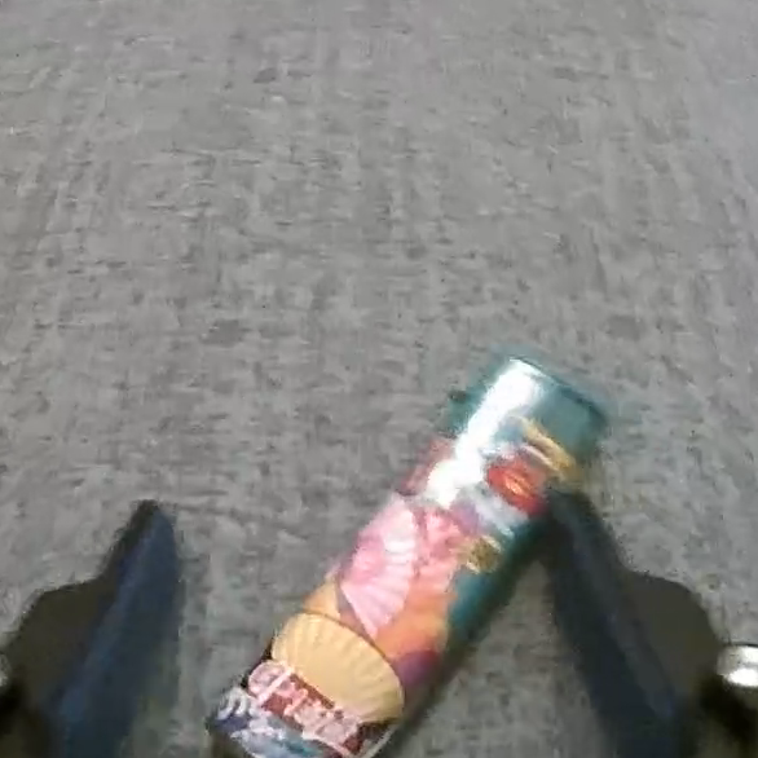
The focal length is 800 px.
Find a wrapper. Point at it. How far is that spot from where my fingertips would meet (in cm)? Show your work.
Where the fingertips would meet: pixel (375, 532), depth ≈ 12.9 cm
Wrapper: pixel (411, 600), depth ≈ 10.9 cm
Forward = object depth − fingertip depth = 10.9 − 12.9 = -2.0 cm
Right of the fingertips ≈ 0.5 cm
Down from the fingertips ≈ 0.5 cm
Straight-line distance = √(forward² + right² + down²) = √((-2.0)² + 0.5² + 0.5²) = 2.1 cm
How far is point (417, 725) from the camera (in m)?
0.107
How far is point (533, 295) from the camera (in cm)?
15.2
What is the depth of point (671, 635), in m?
0.082
